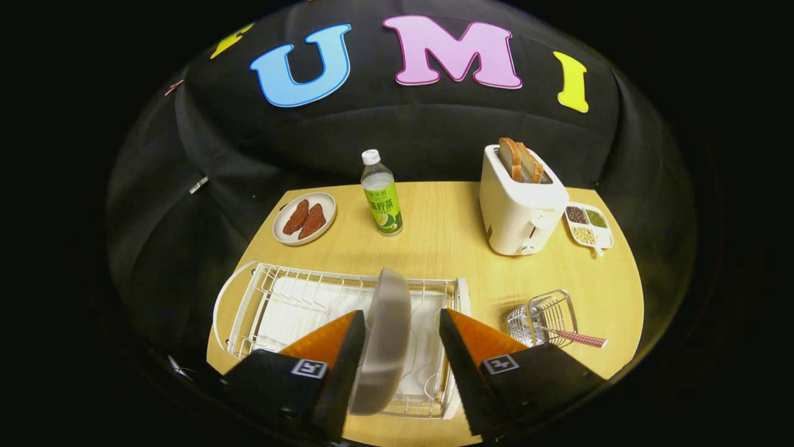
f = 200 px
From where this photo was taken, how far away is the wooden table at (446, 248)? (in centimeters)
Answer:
41.0 cm
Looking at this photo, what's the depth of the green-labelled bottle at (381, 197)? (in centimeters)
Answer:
35.5 cm
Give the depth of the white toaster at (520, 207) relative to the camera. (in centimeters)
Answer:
26.4 cm
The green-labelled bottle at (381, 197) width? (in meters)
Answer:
0.057 m
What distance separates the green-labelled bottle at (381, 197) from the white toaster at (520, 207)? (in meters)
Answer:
0.232 m
